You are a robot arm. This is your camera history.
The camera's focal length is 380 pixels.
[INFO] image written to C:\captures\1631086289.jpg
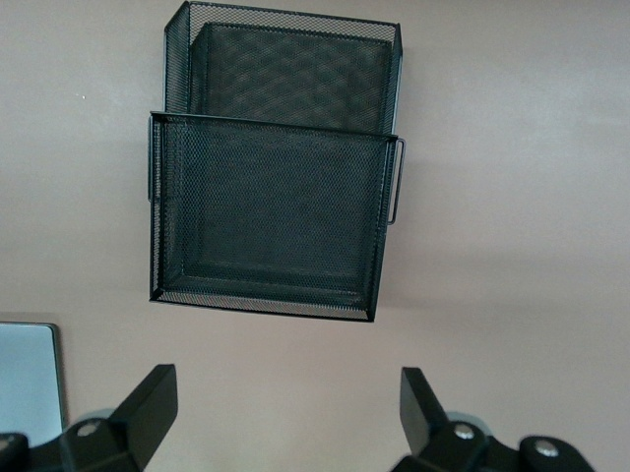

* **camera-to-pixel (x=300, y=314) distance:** 40.6 centimeters.
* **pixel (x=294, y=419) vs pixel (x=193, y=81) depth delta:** 14.5 centimeters.
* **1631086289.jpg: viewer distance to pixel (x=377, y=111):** 51.6 centimeters.
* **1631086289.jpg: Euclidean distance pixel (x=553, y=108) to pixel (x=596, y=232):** 18.9 centimeters.
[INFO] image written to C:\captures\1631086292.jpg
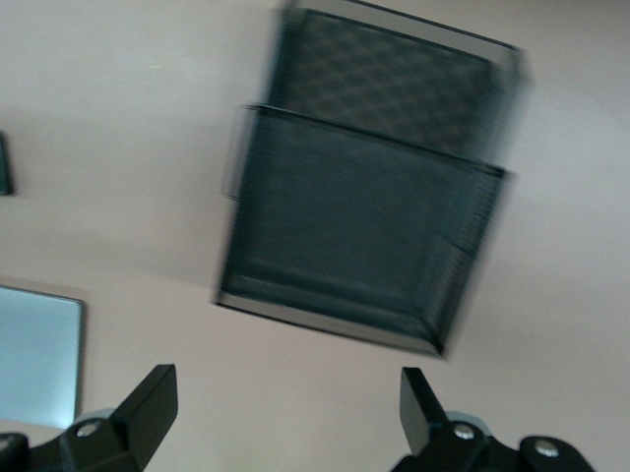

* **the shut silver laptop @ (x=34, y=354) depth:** 55.9 centimeters.
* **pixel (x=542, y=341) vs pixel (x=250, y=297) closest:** Pixel (x=250, y=297).
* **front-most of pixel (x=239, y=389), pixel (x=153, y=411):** Pixel (x=153, y=411).
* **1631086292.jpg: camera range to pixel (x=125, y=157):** 49.9 centimeters.
